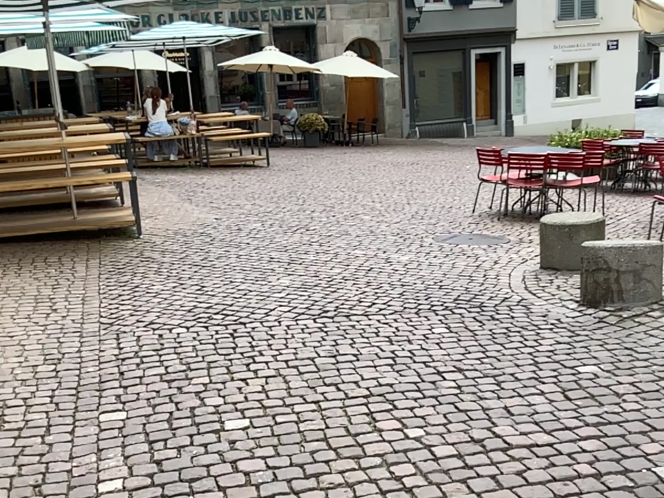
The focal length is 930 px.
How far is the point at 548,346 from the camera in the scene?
4836mm

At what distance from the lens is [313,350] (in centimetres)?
487

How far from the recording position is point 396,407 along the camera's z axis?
398 cm

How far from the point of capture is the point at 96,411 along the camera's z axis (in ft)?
13.4

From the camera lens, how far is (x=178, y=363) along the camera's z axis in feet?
15.5

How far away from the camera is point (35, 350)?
5018 mm

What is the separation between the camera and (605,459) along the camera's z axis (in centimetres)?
333

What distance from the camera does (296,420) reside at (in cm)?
388

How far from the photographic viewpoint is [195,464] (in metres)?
3.49
